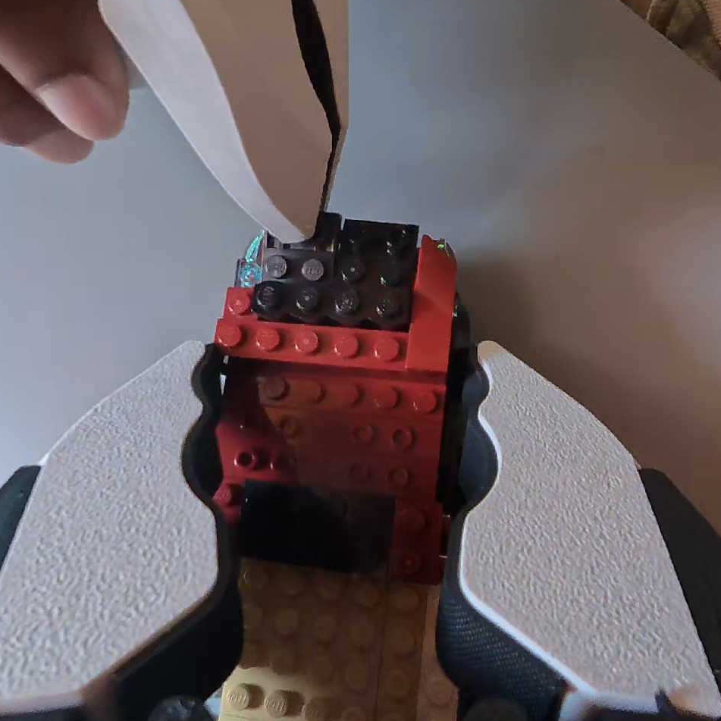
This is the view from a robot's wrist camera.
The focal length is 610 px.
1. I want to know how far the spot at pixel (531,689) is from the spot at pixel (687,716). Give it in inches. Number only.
0.6
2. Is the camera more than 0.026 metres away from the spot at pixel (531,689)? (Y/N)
Y
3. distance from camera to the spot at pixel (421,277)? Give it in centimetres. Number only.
12.4
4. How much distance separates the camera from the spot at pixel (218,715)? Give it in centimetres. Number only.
12.3
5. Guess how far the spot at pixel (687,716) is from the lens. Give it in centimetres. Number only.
6.0
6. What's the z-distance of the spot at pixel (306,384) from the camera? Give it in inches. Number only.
4.9
